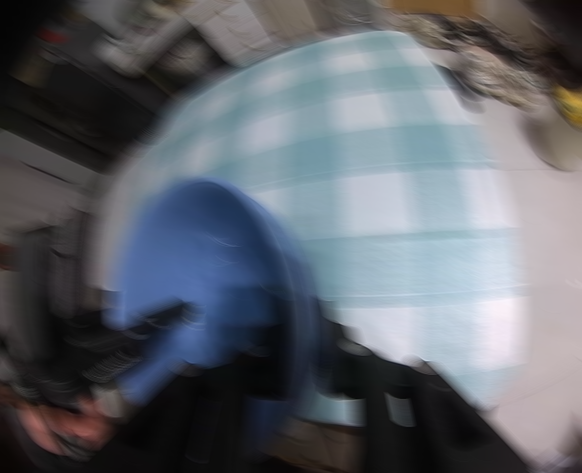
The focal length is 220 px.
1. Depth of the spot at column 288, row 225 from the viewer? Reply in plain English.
27 cm, roughly.
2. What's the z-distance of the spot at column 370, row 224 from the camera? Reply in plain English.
It's 23 cm away.
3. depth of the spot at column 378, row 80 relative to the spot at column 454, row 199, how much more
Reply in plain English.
6 cm farther.
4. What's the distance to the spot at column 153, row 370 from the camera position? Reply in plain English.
It's about 14 cm away.
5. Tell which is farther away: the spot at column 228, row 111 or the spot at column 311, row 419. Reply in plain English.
The spot at column 228, row 111, by depth.
